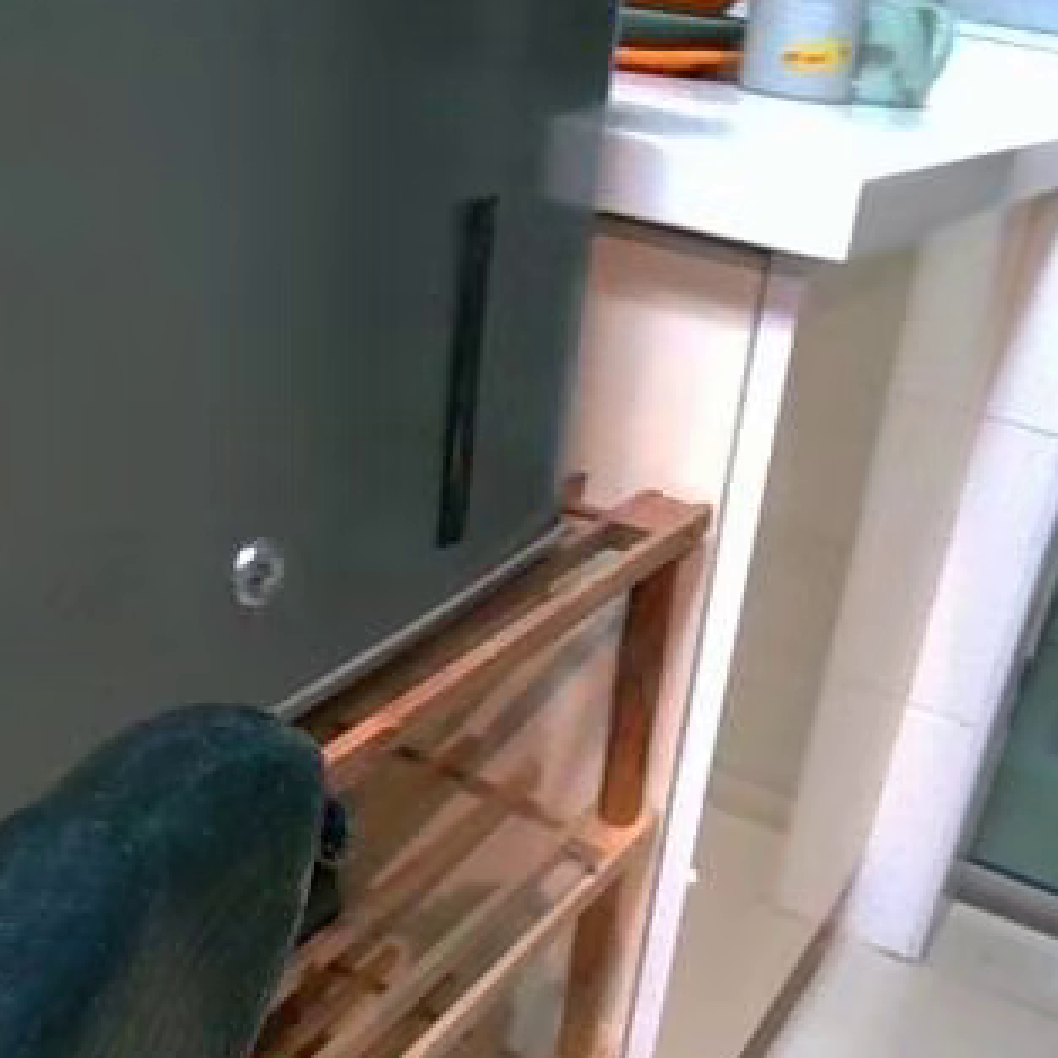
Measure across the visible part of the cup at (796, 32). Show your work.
Real size: about 7.7 cm
Opposite edges: (747, 25), (860, 41)
Apparent size = sqrt((860 - 747)^2 + (41 - 25)^2) = 114 px
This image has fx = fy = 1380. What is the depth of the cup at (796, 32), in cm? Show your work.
Depth = focal length * real size / apparent size = 1380 * 7.7 / 114 = 93.2 cm
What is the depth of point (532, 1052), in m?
0.815
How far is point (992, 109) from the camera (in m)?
1.014
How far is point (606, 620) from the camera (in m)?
0.691
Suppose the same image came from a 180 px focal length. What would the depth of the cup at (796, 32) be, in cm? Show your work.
Depth = focal length * real size / apparent size = 180 * 7.7 / 114 = 12.2 cm
